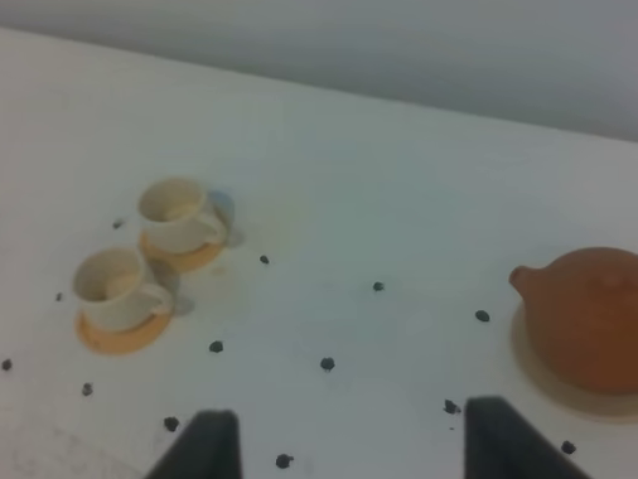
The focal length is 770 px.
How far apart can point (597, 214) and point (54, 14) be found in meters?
0.619

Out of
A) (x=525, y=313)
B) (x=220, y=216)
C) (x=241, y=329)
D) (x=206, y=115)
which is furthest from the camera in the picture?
(x=206, y=115)

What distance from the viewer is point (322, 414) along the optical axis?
49.3 centimetres

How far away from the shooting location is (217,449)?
100 mm

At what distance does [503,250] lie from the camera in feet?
1.815

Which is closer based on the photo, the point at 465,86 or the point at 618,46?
the point at 618,46

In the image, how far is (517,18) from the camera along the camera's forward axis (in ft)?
1.986

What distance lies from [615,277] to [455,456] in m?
0.140

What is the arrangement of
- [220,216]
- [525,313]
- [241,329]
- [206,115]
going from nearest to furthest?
1. [525,313]
2. [241,329]
3. [220,216]
4. [206,115]

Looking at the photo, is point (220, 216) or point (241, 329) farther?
point (220, 216)

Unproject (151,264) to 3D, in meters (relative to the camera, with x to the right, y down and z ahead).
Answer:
(-0.130, 0.019, 0.599)

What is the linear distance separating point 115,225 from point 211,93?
0.560ft

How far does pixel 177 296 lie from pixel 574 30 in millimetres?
364

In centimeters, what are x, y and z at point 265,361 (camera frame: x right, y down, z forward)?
(-3.7, 8.3, 52.6)

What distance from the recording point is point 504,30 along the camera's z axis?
620mm

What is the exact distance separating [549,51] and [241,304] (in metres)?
0.316

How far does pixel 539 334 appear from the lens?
0.451 metres

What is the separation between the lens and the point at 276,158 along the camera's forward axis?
657 mm

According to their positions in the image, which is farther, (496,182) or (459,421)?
(496,182)

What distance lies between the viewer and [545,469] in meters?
0.092

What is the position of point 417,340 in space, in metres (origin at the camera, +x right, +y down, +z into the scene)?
(0.067, 0.068, 0.516)

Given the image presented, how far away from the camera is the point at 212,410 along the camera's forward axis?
1.668 ft

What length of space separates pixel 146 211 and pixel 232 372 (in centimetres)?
15.0
